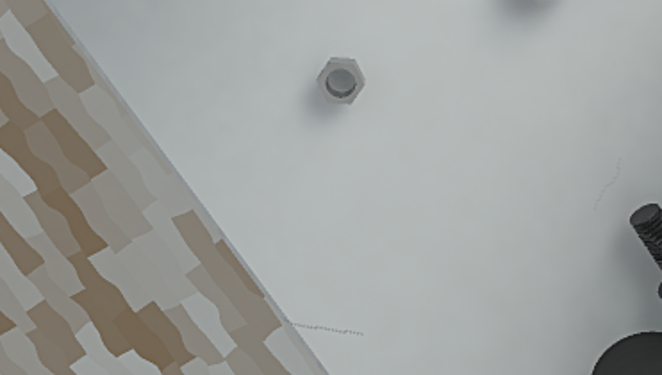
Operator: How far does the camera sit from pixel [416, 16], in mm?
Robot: 269 mm
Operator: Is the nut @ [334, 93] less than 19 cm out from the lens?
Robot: No
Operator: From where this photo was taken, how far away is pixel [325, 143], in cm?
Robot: 28.1 cm
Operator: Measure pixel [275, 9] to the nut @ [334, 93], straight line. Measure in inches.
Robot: 0.9 in
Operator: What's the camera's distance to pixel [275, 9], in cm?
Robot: 27.1 cm
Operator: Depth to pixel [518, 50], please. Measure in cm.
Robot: 27.1 cm
